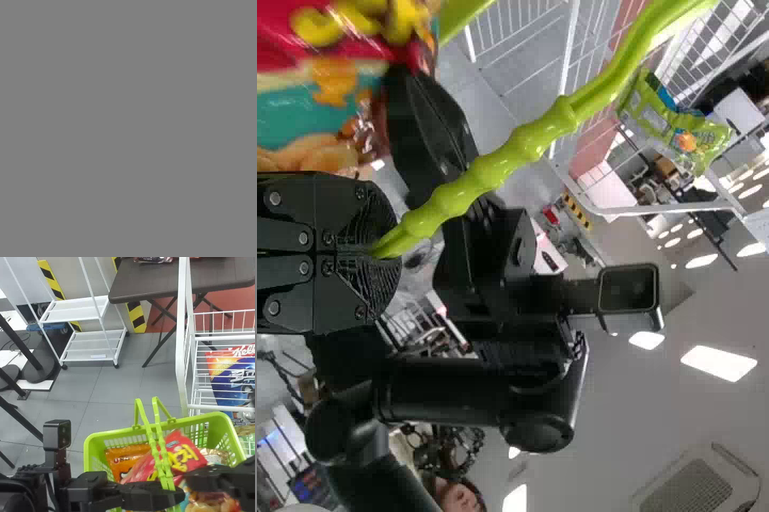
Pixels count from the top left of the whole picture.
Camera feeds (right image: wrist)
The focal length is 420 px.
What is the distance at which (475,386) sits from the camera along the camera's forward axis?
42.0cm

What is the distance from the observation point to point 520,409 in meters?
0.39

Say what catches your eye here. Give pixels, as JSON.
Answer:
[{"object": "light-green snack bag", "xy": [671, 128]}]

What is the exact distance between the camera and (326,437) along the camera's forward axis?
0.47 m

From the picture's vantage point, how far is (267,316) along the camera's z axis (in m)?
0.14

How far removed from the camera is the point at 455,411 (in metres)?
0.43

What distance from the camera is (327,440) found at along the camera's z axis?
473 millimetres

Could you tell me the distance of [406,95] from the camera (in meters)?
0.21

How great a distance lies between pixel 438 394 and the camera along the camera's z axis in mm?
440
